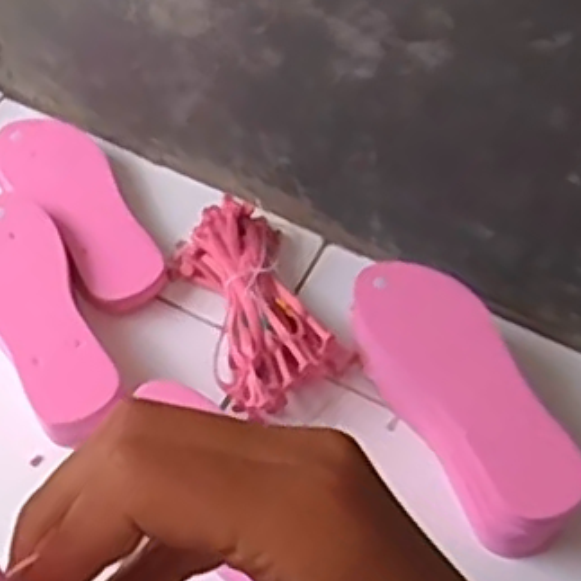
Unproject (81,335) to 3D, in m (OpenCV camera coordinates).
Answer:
(-0.176, 0.038, 0.848)

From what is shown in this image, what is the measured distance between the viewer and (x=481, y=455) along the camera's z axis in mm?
775

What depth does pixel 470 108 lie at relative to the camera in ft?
2.493

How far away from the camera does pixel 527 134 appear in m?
0.753

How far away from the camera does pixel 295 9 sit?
780mm

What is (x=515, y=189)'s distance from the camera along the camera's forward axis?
800 mm

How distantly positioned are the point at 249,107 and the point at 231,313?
18.4 cm

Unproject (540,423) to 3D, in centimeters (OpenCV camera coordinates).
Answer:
(18.8, 9.9, 77.8)

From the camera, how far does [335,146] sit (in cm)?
86.1

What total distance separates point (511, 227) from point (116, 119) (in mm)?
415

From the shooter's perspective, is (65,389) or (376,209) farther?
(376,209)

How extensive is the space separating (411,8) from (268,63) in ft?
0.524

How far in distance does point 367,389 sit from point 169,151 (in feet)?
1.052

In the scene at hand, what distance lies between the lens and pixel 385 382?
2.759 ft

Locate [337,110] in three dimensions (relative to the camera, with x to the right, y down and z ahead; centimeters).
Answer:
(3.8, -14.8, 82.6)

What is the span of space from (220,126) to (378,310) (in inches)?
9.34

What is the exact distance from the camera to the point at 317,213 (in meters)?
0.953

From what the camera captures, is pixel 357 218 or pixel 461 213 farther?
pixel 357 218

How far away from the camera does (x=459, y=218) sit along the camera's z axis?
0.852 meters

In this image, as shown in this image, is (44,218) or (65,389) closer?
(65,389)

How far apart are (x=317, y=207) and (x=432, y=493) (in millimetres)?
285
